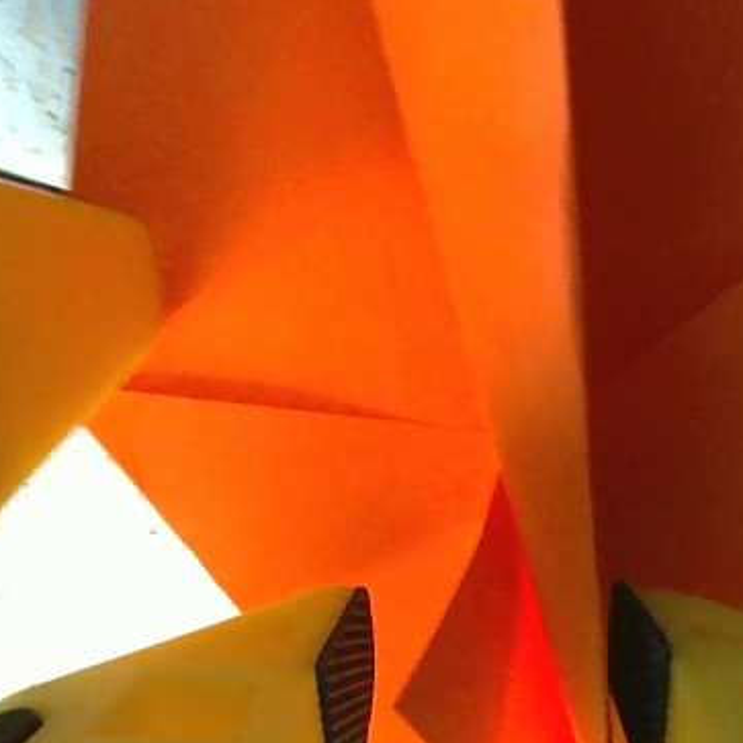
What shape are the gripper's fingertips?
Tapered, with angled ends
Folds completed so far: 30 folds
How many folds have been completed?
30 folds
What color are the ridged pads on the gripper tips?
Black
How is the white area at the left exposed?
Overexposed, nearly pure white
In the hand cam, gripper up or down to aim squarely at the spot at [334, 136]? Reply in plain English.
Shift up, then it points at the spot at [334, 136].
